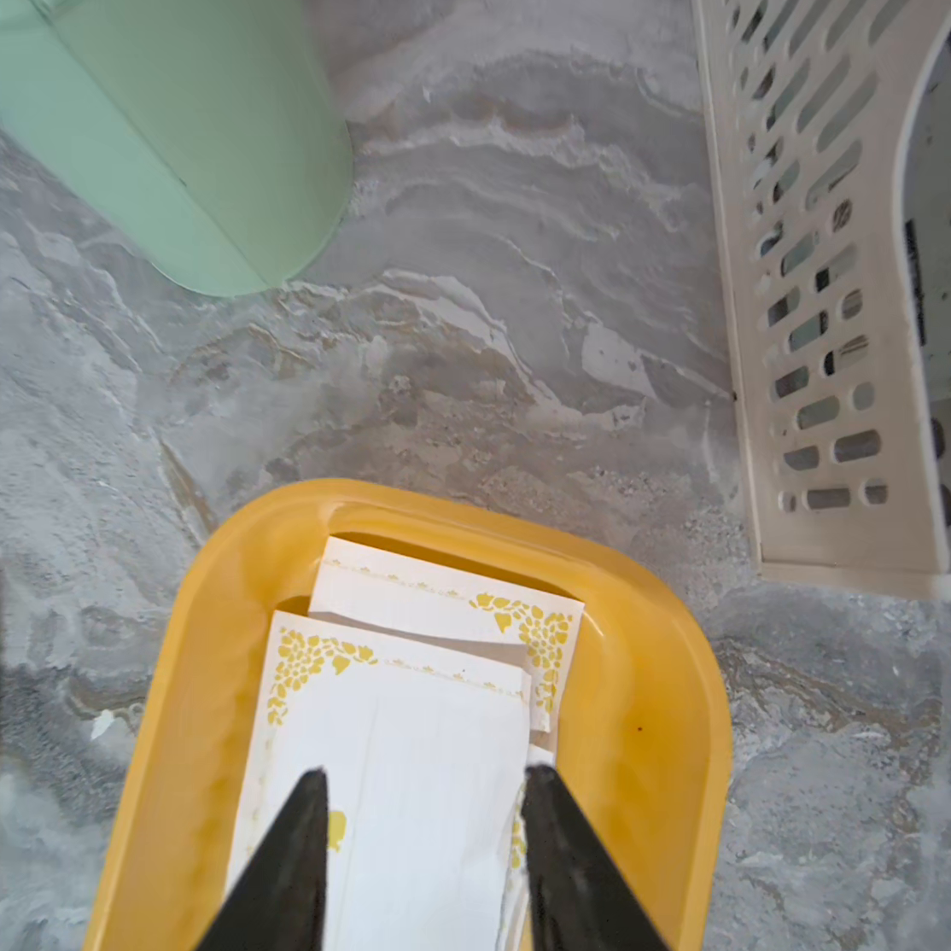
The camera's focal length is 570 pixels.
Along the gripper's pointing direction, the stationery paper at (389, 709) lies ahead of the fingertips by 95 millimeters.
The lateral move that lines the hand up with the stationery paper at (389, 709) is 18 millimeters to the left.
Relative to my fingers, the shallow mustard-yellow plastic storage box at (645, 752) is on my right.
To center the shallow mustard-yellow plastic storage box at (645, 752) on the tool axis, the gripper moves 71 millimeters to the right and 76 millimeters down.
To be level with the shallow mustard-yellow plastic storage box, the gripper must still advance 72 millimeters.
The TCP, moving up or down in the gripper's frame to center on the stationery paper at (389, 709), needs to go 83 millimeters down.
